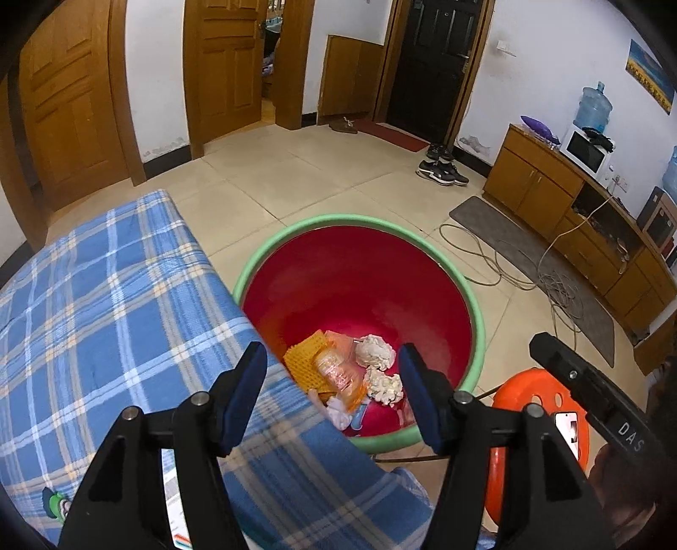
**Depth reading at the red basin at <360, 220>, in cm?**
29.4 centimeters

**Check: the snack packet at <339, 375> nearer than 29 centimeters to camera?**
no

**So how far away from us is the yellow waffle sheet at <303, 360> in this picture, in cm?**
39.0 centimeters

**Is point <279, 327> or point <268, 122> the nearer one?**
point <279, 327>

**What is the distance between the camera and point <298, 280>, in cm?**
32.7 centimeters

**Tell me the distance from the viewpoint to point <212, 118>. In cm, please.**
158.0 centimeters

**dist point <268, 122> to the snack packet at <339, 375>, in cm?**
238.0 centimeters

